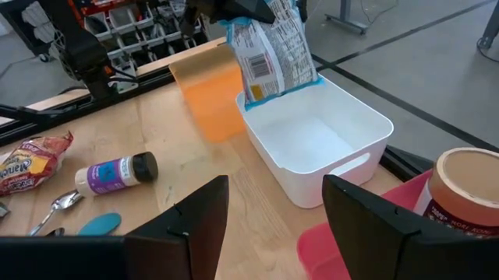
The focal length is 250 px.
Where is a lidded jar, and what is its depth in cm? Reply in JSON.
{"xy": [468, 187], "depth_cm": 18.5}
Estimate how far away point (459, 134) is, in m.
1.455
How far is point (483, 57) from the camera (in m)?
1.966
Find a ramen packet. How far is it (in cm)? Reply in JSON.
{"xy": [272, 50], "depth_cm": 31.2}
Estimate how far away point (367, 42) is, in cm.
251.1
